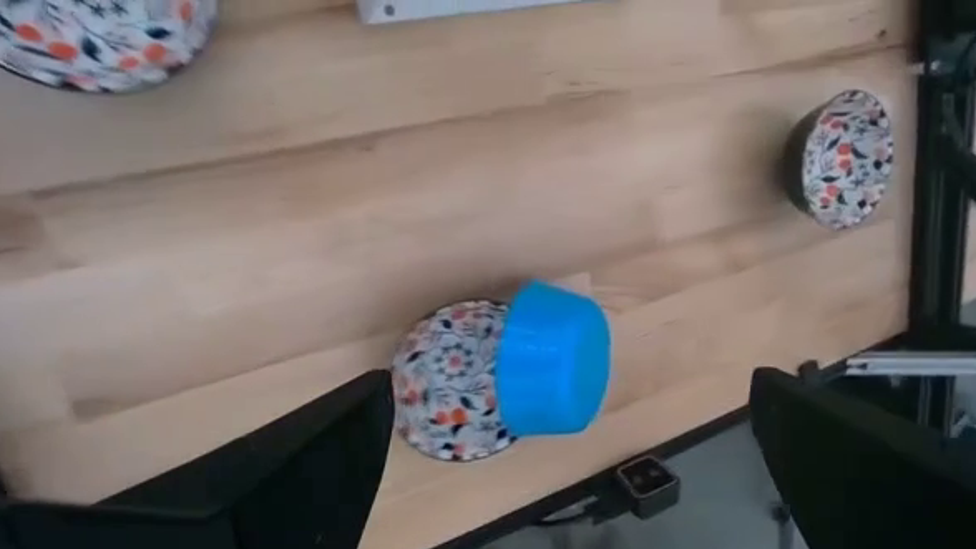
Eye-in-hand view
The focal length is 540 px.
In the pointing direction, the distance still to close between the jaws and the plain blue mini bowl @ (551, 357) is 22.2 cm.
